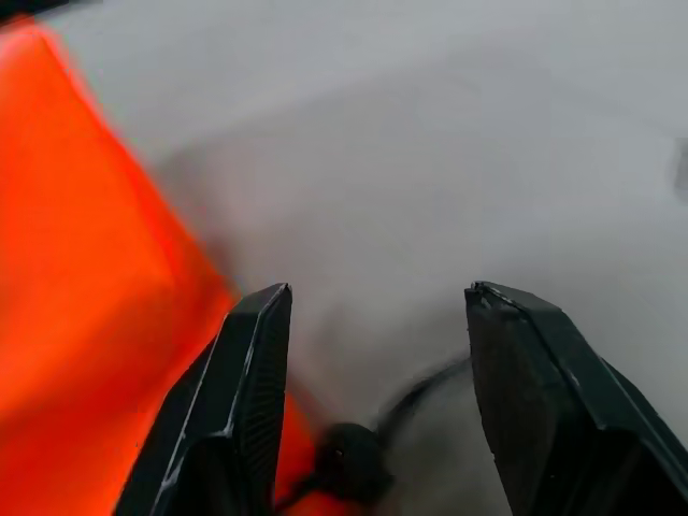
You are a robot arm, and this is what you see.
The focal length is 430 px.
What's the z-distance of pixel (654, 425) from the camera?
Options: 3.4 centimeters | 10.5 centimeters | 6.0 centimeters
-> 6.0 centimeters
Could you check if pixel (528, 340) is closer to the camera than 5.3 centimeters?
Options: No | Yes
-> No
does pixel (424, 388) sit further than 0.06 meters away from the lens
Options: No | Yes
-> Yes
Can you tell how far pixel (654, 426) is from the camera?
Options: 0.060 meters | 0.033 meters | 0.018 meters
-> 0.060 meters
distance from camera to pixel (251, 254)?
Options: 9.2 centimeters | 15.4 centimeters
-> 15.4 centimeters
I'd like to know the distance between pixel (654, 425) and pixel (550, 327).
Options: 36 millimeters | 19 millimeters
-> 19 millimeters
